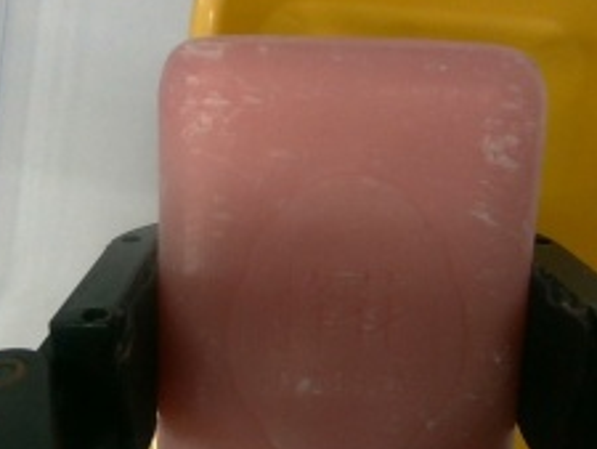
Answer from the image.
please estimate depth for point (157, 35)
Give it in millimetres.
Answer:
157
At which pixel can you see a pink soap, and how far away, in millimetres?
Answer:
(351, 282), 68 millimeters
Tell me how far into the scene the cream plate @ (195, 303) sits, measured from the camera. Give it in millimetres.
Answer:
can't see any cream plate
